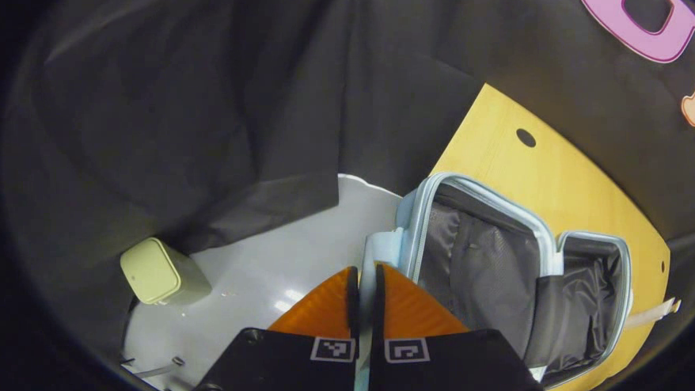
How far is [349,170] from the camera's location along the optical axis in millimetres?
1098

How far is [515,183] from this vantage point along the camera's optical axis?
0.368 metres

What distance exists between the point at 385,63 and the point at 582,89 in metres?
0.521

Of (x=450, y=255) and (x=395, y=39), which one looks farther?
(x=395, y=39)

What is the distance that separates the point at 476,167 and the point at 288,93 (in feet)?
1.534

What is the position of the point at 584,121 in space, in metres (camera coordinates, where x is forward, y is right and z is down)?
(0.376, 0.559, -0.181)

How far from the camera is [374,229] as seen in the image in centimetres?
104.1

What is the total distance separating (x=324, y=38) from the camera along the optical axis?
485 mm

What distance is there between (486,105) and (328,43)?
410mm

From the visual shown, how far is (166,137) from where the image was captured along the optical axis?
0.414 meters

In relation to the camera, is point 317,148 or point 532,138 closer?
point 532,138

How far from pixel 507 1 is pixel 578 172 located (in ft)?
1.549

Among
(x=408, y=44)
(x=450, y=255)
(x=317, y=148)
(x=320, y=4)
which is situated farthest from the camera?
(x=317, y=148)

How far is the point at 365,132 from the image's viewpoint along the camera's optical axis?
869 mm

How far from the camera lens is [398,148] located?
2.861 feet

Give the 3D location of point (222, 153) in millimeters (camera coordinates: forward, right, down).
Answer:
(573, -317, -109)

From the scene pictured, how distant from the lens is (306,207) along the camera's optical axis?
98.4cm

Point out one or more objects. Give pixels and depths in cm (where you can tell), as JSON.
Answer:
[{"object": "table", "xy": [563, 186], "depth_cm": 38.4}, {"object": "grey floor", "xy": [262, 273], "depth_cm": 89.0}, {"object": "small pale green box", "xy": [155, 272]}, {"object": "suitcase", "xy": [499, 265], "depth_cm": 23.5}]
